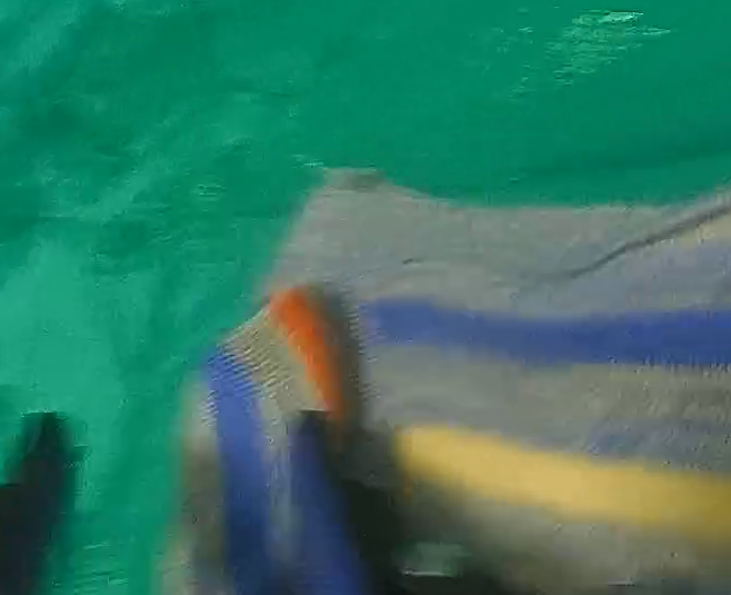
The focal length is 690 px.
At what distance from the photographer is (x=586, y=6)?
17.3 cm

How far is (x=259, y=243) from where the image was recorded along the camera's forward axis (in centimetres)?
21.7

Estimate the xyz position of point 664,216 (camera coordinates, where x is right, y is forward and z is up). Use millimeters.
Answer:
(70, 147, 17)

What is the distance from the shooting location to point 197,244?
0.763ft

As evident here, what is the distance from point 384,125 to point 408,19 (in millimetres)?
38

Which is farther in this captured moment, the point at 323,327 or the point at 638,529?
the point at 323,327

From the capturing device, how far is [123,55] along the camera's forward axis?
301 millimetres

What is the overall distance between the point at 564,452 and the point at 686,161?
0.235 feet

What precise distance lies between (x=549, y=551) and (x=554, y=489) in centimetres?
1.3

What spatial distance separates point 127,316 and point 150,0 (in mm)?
166

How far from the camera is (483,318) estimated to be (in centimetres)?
16.3

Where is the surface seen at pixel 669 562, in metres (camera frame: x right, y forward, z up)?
(0.066, 0.125, -0.053)

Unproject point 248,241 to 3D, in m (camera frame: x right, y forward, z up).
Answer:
(-0.038, 0.220, 0.018)

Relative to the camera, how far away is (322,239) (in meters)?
0.20

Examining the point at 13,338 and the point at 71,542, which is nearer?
the point at 71,542

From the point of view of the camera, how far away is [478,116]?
18.4 centimetres

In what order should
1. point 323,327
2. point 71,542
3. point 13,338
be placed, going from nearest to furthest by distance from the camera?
point 323,327 < point 71,542 < point 13,338

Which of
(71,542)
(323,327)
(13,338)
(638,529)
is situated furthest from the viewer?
(13,338)

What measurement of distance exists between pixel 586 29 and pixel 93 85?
24.2 centimetres

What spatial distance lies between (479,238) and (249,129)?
0.340 feet

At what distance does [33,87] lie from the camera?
0.35 metres

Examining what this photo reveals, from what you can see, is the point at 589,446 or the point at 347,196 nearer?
the point at 589,446

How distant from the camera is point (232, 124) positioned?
0.24 metres
